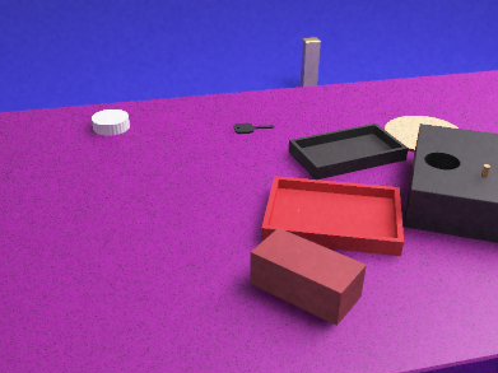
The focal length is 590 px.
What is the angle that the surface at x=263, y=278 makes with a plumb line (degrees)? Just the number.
0
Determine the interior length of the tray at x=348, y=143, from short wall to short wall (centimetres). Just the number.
12
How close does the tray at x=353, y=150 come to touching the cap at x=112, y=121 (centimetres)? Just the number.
22
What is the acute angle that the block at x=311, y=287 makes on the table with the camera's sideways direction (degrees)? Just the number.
36
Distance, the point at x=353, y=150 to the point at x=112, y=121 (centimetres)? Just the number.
31
